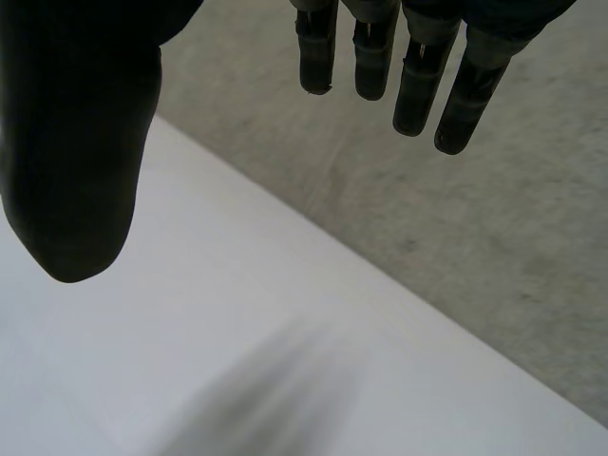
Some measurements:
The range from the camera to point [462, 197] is 24.7 inches.
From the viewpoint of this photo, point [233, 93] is 31.6 inches away.
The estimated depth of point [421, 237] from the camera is 26.4 inches.
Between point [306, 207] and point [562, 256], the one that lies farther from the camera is point [306, 207].
